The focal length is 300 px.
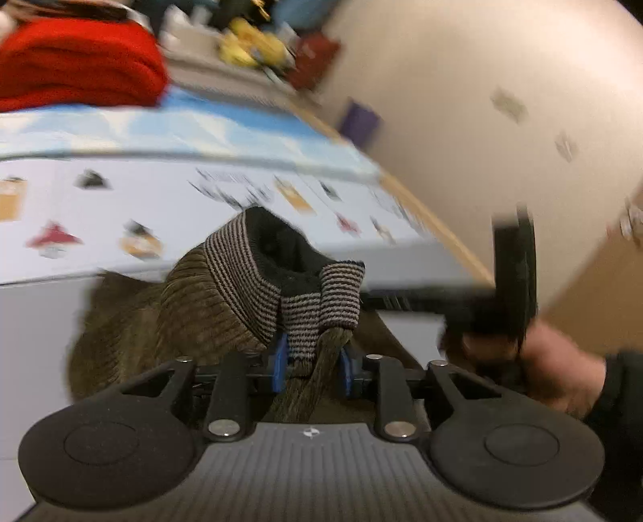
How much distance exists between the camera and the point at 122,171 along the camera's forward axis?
458mm

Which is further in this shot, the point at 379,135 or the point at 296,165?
the point at 379,135

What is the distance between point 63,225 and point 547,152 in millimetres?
1605

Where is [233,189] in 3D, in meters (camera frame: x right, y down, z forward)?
(-0.166, -0.165, 0.589)

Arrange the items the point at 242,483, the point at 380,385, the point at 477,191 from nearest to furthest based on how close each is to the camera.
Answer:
the point at 242,483 < the point at 380,385 < the point at 477,191

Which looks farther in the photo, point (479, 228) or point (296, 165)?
point (479, 228)

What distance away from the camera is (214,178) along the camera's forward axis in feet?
1.946

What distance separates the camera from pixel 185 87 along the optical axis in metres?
1.012

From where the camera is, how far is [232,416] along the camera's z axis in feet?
0.211

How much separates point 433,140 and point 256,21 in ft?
5.079

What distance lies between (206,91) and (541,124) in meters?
1.525

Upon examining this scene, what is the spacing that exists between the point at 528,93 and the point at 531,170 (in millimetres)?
387

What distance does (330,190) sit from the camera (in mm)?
840

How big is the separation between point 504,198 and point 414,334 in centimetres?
104.3

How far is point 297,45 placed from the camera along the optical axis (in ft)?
4.824

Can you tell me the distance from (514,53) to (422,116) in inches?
25.66

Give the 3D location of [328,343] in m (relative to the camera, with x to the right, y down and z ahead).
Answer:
(0.006, 0.031, 0.124)

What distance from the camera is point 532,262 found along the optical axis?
167 millimetres

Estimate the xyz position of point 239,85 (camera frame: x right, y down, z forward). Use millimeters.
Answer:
(-371, -921, 1261)

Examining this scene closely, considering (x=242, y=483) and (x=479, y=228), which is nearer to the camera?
(x=242, y=483)

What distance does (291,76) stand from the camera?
1437mm

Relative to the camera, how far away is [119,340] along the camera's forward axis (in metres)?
0.219

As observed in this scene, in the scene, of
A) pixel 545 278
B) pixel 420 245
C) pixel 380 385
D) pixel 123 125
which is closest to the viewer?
pixel 380 385
